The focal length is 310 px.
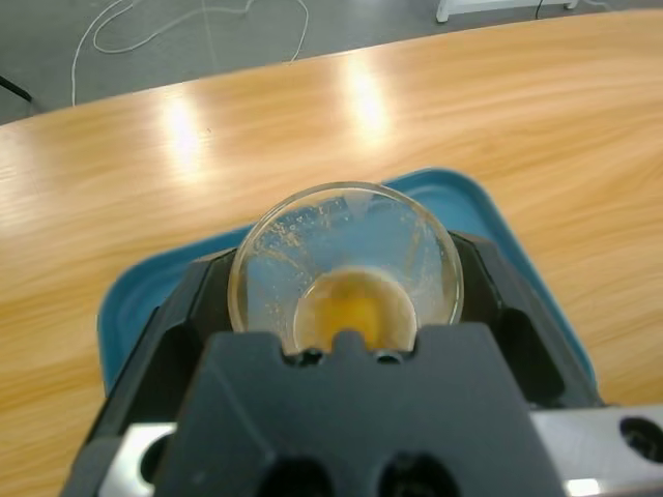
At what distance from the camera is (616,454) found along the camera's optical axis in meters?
0.043

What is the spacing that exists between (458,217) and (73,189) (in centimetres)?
25.6

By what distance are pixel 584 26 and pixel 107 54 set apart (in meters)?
1.739

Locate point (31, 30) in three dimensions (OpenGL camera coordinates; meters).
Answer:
(-1.444, 1.121, -1.343)

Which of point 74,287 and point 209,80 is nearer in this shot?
point 74,287

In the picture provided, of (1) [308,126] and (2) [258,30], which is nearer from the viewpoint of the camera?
(1) [308,126]

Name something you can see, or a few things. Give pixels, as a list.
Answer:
- clear glass [346, 274]

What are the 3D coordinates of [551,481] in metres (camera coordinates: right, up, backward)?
(0.027, -0.027, -0.039)

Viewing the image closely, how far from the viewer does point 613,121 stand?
23.5 cm

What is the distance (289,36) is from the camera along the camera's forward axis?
134.9cm

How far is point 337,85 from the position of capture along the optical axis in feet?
0.786

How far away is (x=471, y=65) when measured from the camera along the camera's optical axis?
251 millimetres

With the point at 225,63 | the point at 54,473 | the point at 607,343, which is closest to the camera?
the point at 54,473

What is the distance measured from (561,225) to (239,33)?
5.365 feet

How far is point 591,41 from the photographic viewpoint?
0.875 feet

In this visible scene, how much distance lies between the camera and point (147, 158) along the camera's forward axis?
8.38 inches

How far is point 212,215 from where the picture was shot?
0.199m

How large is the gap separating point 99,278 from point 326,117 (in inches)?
7.27
